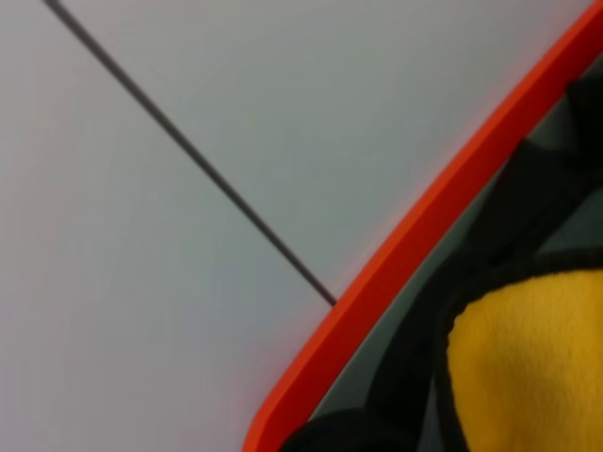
Which is the more distant of the point at (446,100) and the point at (157,253)?
the point at (446,100)
Distance of the point at (40,347) relative to the point at (238,253)?
89 millimetres
What's the distance to the point at (159,189) from the camera position?
237 millimetres
How far from the point at (157,253) is the point at (446,100)?
167 millimetres
What is the distance between the camera and the point at (515,89)?
318 millimetres
